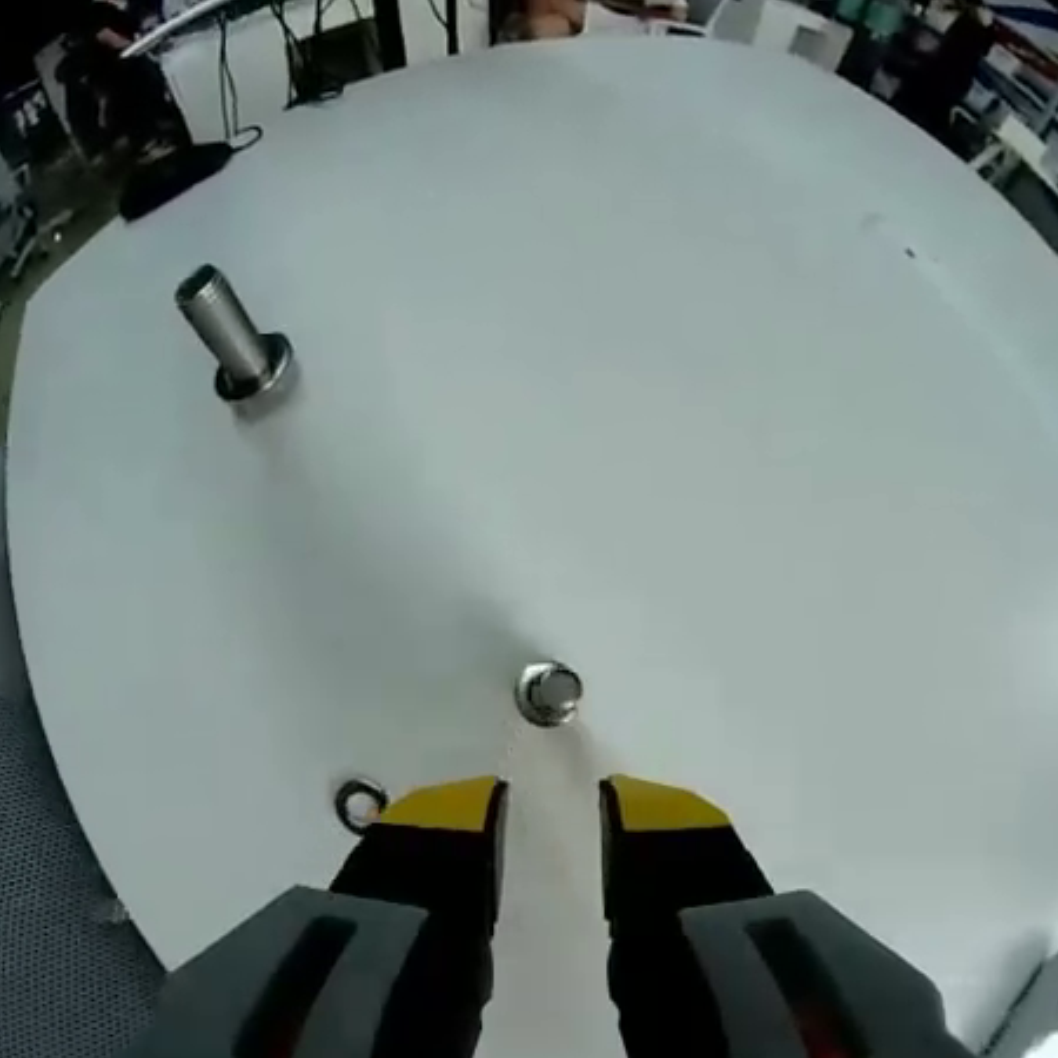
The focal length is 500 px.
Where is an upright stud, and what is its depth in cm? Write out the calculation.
Location: (551, 694)
Edges: (548, 661), (548, 727)
Size in the image = 727 − 661 = 66 px
True size ≈ 2.0 cm
Distance = focal length × true size / size in the image = 500 × 2.0 / 66 = 15.2 cm
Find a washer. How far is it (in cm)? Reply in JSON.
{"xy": [360, 802], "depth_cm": 13.7}
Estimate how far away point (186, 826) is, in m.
0.131
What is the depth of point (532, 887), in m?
0.131
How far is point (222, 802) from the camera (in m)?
0.134
